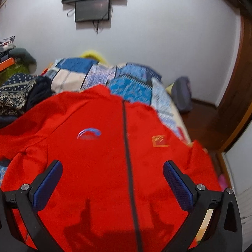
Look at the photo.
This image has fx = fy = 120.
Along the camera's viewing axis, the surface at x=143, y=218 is 16.7 centimeters out.
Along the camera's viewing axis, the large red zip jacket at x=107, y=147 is 28.2 centimeters out.
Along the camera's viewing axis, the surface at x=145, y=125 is 37.2 centimeters out.
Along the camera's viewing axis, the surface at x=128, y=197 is 19.6 centimeters out.
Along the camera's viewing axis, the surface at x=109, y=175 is 22.6 centimeters out.
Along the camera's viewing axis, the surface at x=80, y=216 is 14.4 centimeters out.
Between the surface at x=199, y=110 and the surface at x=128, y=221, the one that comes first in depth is the surface at x=128, y=221.
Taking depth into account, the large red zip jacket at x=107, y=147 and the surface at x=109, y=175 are 7.5 centimeters apart.
